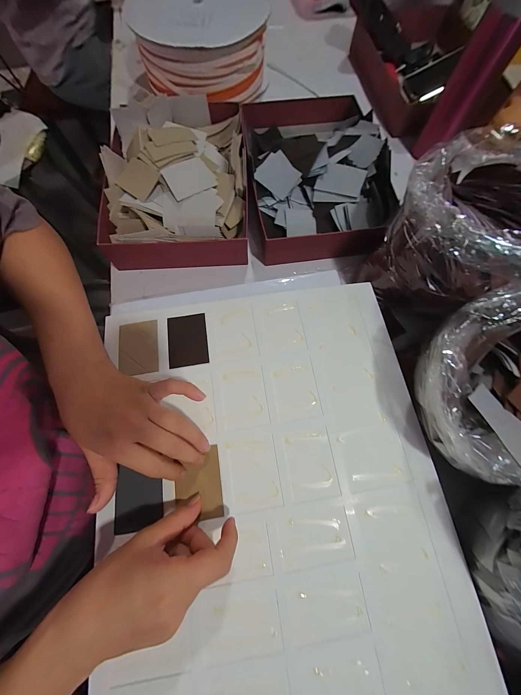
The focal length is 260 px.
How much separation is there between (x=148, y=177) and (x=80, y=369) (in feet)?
0.989

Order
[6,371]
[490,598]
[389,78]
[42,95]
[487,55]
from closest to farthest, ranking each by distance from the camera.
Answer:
[6,371] < [490,598] < [487,55] < [389,78] < [42,95]

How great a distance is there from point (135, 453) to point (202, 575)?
4.16 inches

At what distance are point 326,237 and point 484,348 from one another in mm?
231

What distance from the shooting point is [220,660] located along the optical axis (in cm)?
22.1

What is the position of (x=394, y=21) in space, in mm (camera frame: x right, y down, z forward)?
(286, -694, 545)

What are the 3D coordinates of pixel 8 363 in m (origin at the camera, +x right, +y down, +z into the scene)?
(-0.210, 0.014, 0.214)

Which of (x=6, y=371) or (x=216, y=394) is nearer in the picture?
(x=6, y=371)

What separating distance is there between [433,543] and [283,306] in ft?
0.970

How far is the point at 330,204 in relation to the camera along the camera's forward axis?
385mm

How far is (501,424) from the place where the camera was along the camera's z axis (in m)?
0.215

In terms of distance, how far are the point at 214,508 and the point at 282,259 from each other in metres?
0.340

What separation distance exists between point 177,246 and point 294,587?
0.413 meters

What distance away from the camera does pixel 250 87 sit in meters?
0.487

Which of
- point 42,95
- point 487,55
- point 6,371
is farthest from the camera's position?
point 42,95

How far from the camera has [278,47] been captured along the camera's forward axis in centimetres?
57.8

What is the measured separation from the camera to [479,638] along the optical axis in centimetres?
23.2

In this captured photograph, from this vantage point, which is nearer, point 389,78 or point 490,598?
point 490,598

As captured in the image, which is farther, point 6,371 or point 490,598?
point 490,598

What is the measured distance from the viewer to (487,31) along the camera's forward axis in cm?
33.5

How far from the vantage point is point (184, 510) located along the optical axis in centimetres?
24.2

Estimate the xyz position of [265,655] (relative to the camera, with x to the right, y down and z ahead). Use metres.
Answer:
(0.004, 0.267, 0.222)

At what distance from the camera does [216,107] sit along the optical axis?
445 millimetres
